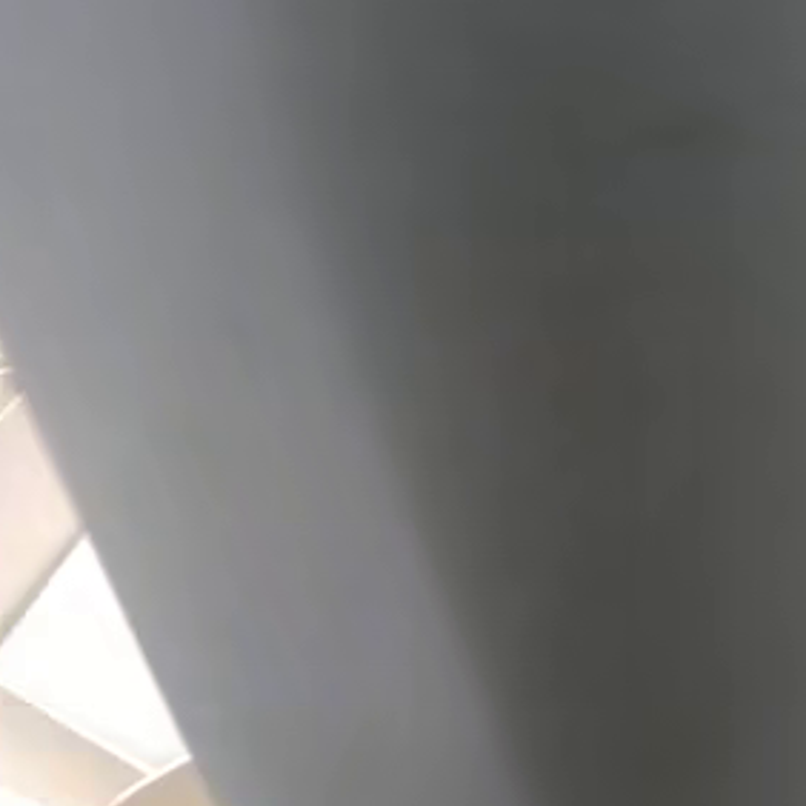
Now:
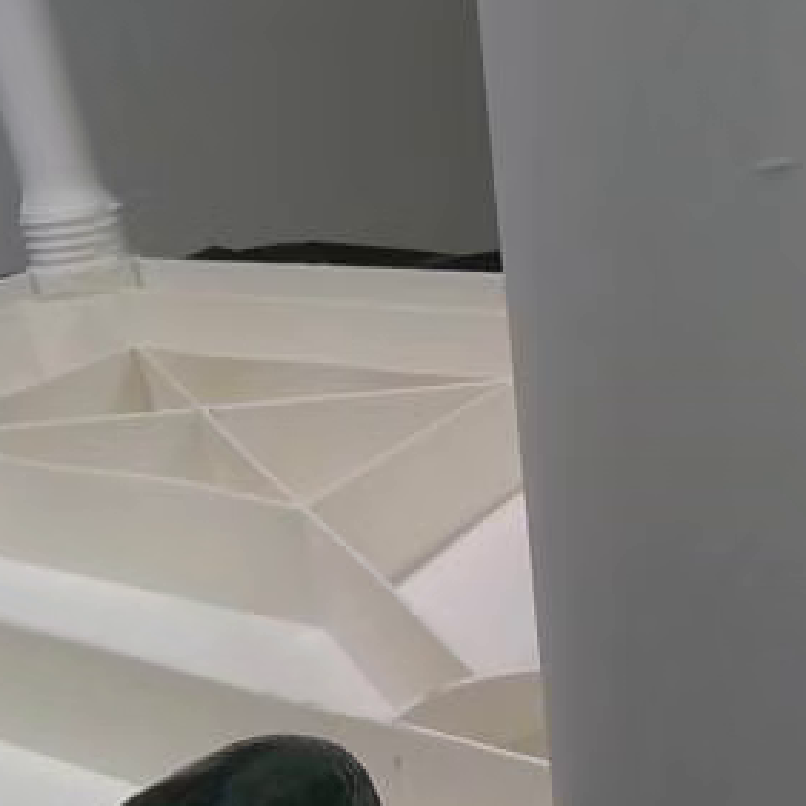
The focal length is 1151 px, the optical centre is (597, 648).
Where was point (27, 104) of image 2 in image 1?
out of view
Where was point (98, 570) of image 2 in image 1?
out of view
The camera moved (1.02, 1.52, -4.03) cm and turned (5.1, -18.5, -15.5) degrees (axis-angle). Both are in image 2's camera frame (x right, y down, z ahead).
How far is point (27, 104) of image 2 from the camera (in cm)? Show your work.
In image 1: out of view, so can't triangulate
Depth ~ 47.3 cm
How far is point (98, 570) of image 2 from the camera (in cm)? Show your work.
In image 1: out of view, so can't triangulate
Depth ~ 29.3 cm
